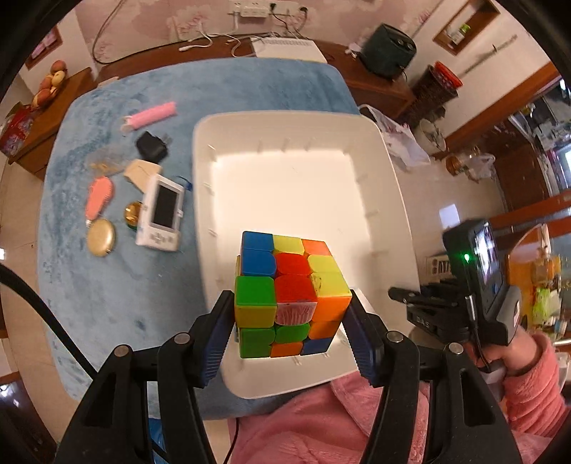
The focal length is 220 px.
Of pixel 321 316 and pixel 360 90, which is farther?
pixel 360 90

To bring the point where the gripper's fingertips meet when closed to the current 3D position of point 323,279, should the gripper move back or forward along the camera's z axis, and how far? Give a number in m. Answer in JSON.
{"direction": "back", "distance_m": 0.022}

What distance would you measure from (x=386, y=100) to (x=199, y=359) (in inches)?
53.73

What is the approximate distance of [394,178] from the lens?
0.841 ft

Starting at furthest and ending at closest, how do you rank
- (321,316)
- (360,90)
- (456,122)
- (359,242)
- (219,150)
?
(456,122)
(360,90)
(359,242)
(219,150)
(321,316)

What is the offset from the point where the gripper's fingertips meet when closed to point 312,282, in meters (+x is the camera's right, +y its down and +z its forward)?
(0.013, -0.013, -0.024)

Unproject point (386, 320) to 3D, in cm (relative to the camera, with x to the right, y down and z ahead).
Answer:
(15.4, 12.5, 29.5)

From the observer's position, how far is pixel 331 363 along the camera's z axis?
0.754ft

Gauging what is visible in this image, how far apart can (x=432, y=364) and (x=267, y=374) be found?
0.214 meters

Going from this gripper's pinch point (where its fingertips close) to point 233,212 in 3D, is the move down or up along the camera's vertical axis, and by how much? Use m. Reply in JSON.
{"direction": "up", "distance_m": 0.070}

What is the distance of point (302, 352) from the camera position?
118 mm

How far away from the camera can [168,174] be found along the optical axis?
28.3 centimetres

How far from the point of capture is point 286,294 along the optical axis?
0.323 feet

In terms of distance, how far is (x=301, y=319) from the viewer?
0.102 metres

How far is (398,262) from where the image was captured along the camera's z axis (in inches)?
10.59

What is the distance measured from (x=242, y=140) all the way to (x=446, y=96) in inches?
53.26

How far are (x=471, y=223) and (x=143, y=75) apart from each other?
602 mm

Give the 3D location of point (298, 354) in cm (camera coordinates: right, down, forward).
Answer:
(0.7, 6.8, 11.7)

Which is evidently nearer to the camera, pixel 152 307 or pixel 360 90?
pixel 152 307

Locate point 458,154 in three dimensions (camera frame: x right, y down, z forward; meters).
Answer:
(1.392, -0.682, 1.276)

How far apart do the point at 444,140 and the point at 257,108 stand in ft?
5.164

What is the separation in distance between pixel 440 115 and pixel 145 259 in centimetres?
181.6

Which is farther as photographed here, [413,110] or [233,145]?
[413,110]

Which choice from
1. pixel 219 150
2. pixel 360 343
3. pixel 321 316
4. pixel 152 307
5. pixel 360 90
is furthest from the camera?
pixel 360 90

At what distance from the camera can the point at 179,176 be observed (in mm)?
286

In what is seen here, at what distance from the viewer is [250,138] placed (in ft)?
0.904

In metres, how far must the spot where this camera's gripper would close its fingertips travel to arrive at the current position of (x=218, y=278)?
0.152
